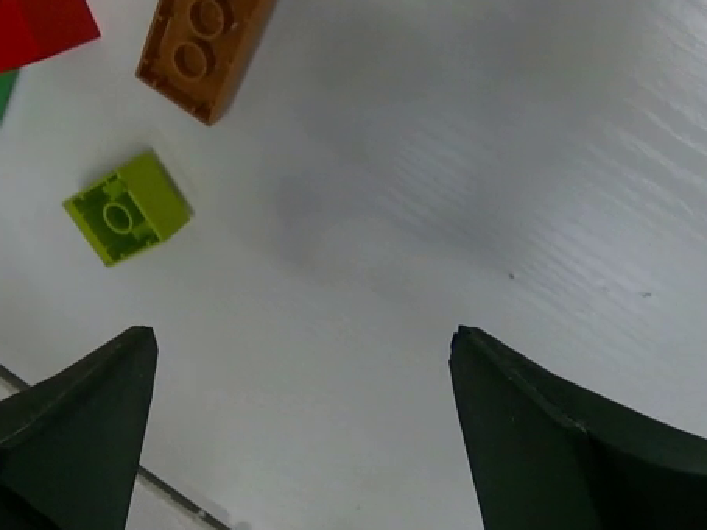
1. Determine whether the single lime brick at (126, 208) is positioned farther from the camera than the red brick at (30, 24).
yes
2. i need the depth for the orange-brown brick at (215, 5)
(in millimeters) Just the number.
186
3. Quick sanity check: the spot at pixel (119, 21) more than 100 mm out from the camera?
yes
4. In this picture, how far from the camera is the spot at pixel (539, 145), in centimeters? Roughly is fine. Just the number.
19
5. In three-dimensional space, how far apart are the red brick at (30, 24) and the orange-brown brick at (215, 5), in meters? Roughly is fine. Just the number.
0.06
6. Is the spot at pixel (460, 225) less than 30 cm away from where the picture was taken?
yes
